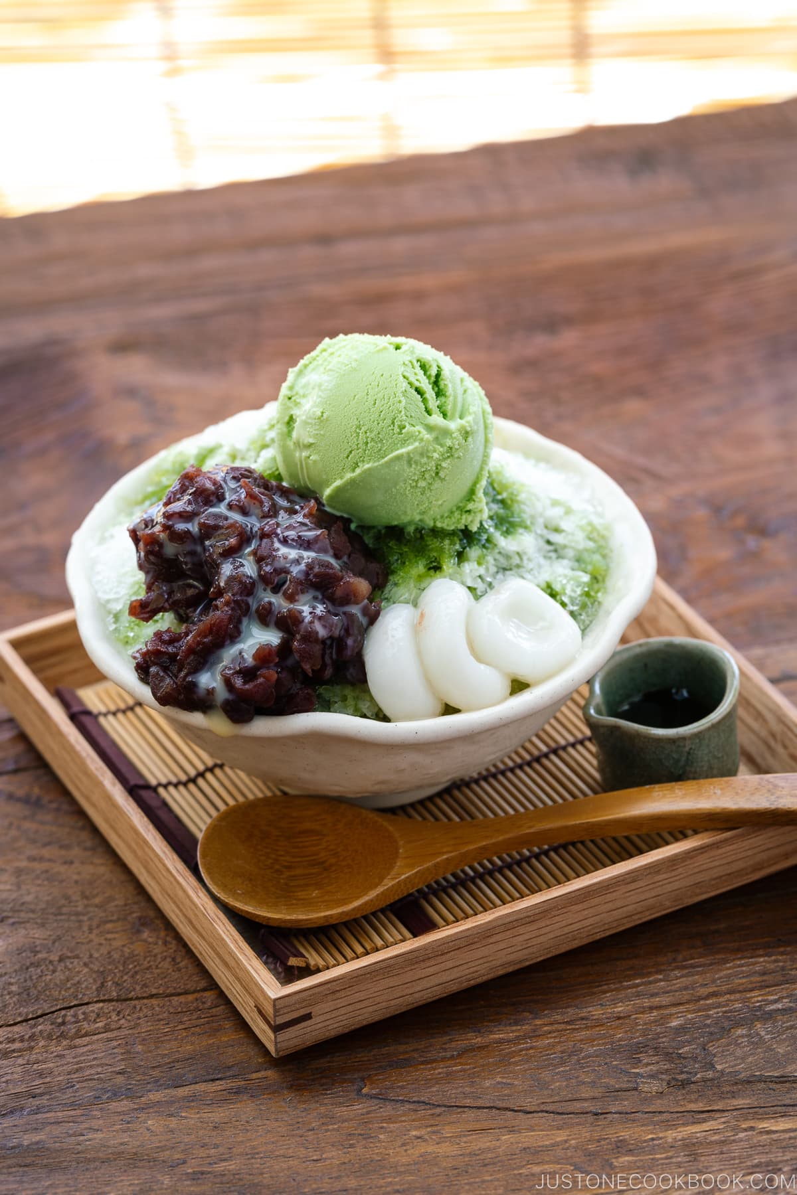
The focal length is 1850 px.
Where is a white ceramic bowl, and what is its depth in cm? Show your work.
Location: (392, 743)
Edges: (148, 705), (645, 600)
Apparent size = √((645 - 148)² + (705 - 600)²) = 508 px
Actual size ≈ 13.2 cm
Depth = focal length × actual size / apparent size = 1850 × 13.2 / 508 = 48.1 cm
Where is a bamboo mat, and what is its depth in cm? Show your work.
Location: (461, 800)
Edges: (70, 715), (686, 834)
Apparent size = √((686 - 70)² + (834 - 715)²) = 627 px
Actual size ≈ 18.1 cm
Depth = focal length × actual size / apparent size = 1850 × 18.1 / 627 = 53.4 cm
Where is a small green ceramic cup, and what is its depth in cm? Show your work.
Location: (656, 742)
Edges: (598, 764), (734, 660)
Apparent size = √((734 - 598)² + (764 - 660)²) = 171 px
Actual size ≈ 4.7 cm
Depth = focal length × actual size / apparent size = 1850 × 4.7 / 171 = 50.8 cm
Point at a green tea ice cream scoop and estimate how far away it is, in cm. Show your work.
Location: (386, 434)
Edges: (283, 384), (484, 479)
Apparent size = √((484 - 283)² + (479 - 384)²) = 222 px
Actual size ≈ 5.9 cm
Depth = focal length × actual size / apparent size = 1850 × 5.9 / 222 = 49.2 cm
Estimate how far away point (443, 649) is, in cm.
46.4
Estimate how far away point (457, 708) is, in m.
0.475
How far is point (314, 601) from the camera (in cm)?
45.8
